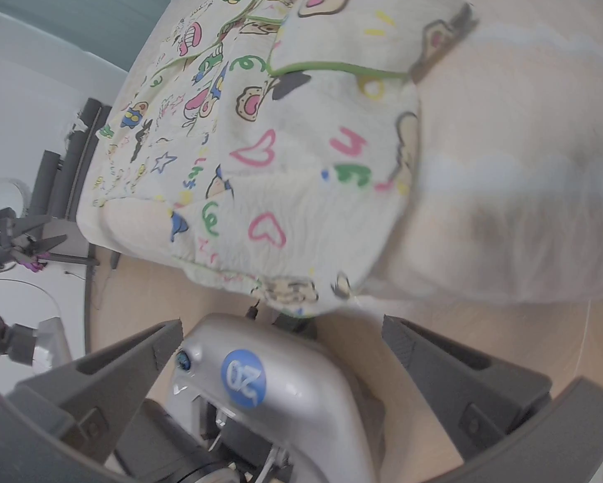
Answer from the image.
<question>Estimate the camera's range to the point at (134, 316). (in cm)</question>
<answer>The point at (134, 316) sits about 99.7 cm away.</answer>
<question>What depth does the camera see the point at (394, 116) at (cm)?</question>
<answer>That's 6.9 cm.</answer>
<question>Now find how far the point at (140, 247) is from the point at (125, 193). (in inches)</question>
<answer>Estimated: 3.0 in.</answer>
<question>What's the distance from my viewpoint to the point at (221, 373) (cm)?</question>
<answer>It's 33.2 cm away.</answer>
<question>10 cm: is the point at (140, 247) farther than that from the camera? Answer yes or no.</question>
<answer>Yes.</answer>
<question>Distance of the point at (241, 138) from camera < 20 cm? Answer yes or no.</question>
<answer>Yes.</answer>
